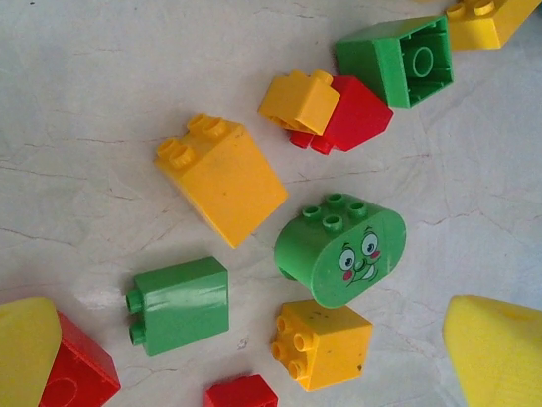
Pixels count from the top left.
Gust hitting the two-stud brick at (179, 303) on its centre-facing side: would it move right or left in the photo?
left
A robot computes the horizontal offset from the sloped brick at (223, 179) to the four-stud brick at (323, 342) in image pixels, with x increasing rightward. Is that offset negative or positive?
positive
A sideways reach starts at the four-stud brick at (323, 342) and ends at the two-stud brick at (179, 303). Which image direction is that, left or right?
left
